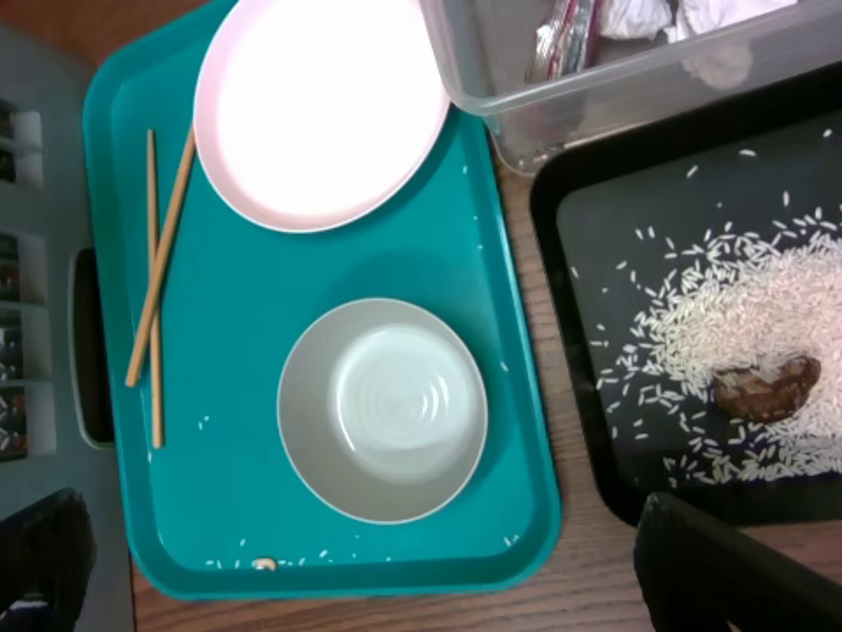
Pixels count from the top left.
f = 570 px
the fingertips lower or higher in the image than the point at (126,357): lower
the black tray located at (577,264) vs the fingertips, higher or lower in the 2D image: higher
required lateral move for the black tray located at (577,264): right
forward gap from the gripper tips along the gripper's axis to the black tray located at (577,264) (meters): 0.22
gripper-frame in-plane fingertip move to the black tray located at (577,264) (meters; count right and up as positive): [0.12, -0.03]
